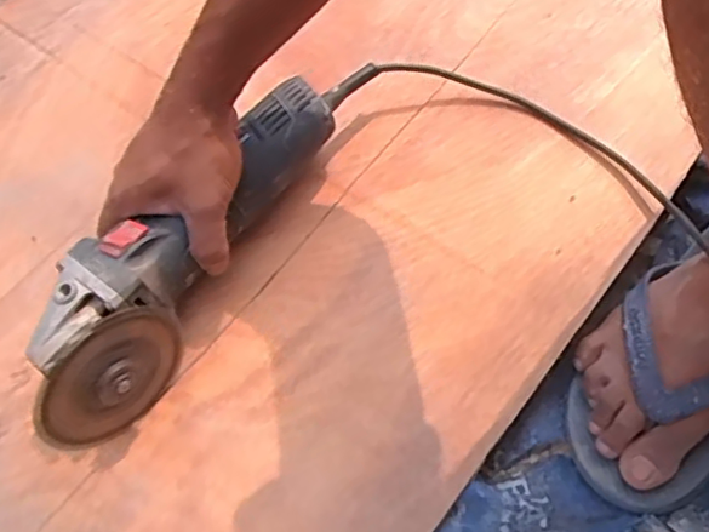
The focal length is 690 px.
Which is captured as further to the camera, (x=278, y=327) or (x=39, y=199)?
(x=39, y=199)

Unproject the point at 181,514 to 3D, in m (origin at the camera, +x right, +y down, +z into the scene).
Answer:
(-0.108, 0.156, 0.438)

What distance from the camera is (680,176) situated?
0.504 meters

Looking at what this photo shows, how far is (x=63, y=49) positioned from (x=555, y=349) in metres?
0.504

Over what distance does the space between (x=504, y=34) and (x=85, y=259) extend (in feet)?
1.266

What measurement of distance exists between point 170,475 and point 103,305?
0.116 meters

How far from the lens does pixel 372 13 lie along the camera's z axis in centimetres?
62.3

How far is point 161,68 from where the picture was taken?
62.3cm

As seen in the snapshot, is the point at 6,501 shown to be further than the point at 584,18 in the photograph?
No

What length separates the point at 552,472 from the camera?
0.452 m

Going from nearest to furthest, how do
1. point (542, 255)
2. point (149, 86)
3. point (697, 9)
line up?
point (697, 9), point (542, 255), point (149, 86)

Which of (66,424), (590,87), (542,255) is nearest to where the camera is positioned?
(66,424)

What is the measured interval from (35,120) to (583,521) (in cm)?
53.1

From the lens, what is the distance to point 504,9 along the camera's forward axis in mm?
604

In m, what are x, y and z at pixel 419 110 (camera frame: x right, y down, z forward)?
(0.055, -0.128, 0.568)

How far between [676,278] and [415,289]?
0.617 feet

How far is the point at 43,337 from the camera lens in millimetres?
435

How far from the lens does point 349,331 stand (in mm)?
488

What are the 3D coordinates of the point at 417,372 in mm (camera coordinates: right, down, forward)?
(43, 73, 465)

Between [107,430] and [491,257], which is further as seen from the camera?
[491,257]

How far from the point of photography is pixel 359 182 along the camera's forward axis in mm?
543

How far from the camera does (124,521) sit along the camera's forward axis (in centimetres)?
44.0

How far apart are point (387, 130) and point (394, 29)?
0.369 feet
